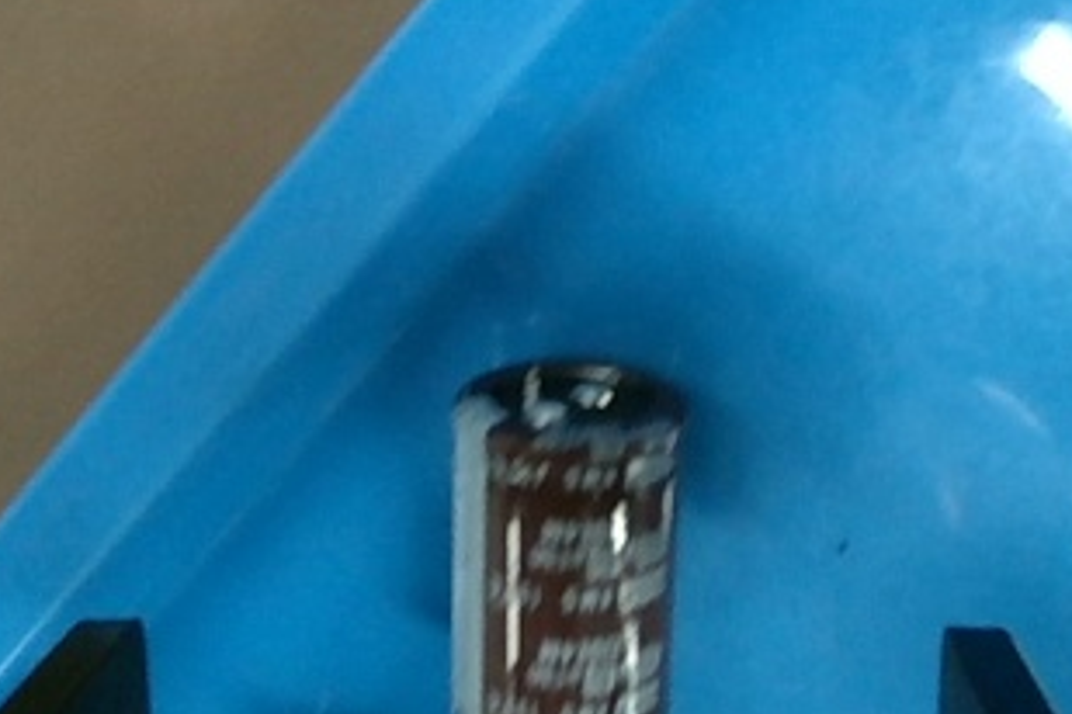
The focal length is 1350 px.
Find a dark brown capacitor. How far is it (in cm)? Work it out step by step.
Pixel: (567, 445)
Endpoints: (456, 566), (671, 566)
Apparent size = 671 - 456 = 215 px
Physical size ≈ 2.7 cm
Depth = focal length * physical size / apparent size = 1350 * 2.7 / 215 = 17.0 cm
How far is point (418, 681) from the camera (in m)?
0.200
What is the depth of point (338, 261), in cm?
15.6
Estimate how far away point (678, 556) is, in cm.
19.4
